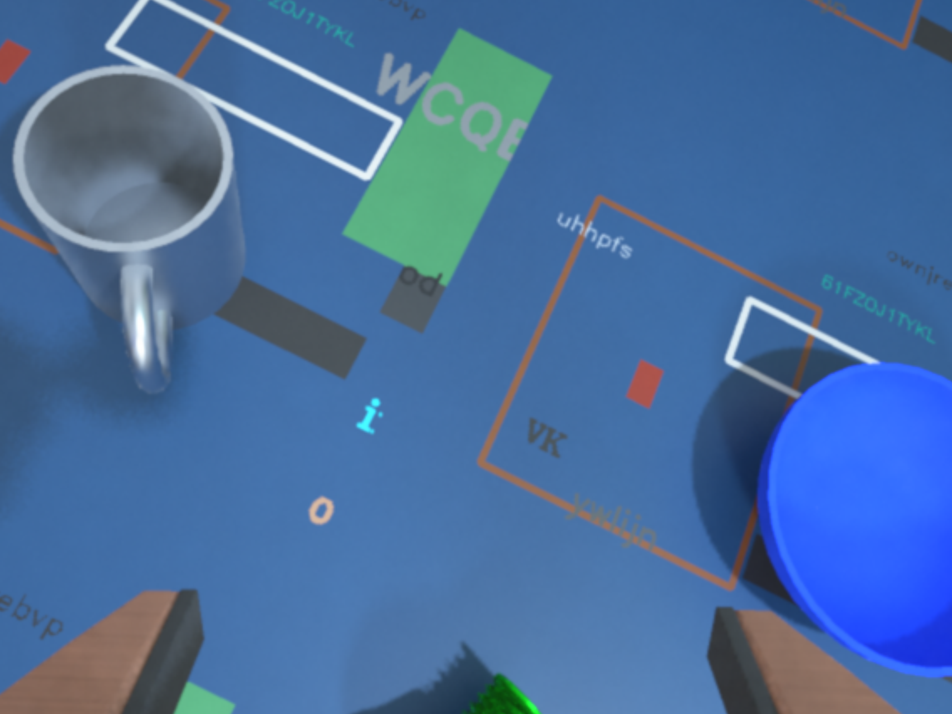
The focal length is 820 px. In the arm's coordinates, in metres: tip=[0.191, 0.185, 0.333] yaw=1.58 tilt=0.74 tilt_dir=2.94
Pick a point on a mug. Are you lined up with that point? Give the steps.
Mug: pixel (133, 188)
Where the gripper would land, going straight down: (341, 609)
Gap right in the image ≈ -0.099 m
Gap up in the image ≈ 0.168 m
Image right, in the arm's axes = (cos(yaw), sin(yaw)) = (cos(1.58), sin(1.58)) = (-0.009, 1.000)
Image up, in the arm's axes = (-sin(yaw), cos(yaw)) = (-1.000, -0.009)
Move = gap right · image right + gap up · image up = -0.099 · (-0.009, 1.000) + 0.168 · (-1.000, -0.009) = (-0.167, -0.101) m
Target = tip + move = (0.191, 0.185) + (-0.167, -0.101) = (0.024, 0.084) m
Distance to move = √((-0.167)² + (-0.101)²) = 0.195 m
Lined up (within 0.02 m)? 0.195 ≥ 0.02, so no
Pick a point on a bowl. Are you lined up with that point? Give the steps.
Bowl: pixel (877, 515)
Where the gripper would land, going straight down: (341, 609)
Gap right in the image ≈ 0.233 m
Gap up in the image ≈ 0.048 m
Image right, in the arm's axes = (cos(yaw), sin(yaw)) = (cos(1.58), sin(1.58)) = (-0.009, 1.000)
Image up, in the arm's axes = (-sin(yaw), cos(yaw)) = (-1.000, -0.009)
Move = gap right · image right + gap up · image up = 0.233 · (-0.009, 1.000) + 0.048 · (-1.000, -0.009) = (-0.050, 0.233) m
Target = tip + move = (0.191, 0.185) + (-0.050, 0.233) = (0.141, 0.418) m
Distance to move = √((-0.050)² + 0.233²) = 0.238 m
Lined up (within 0.02 m)? 0.238 ≥ 0.02, so no
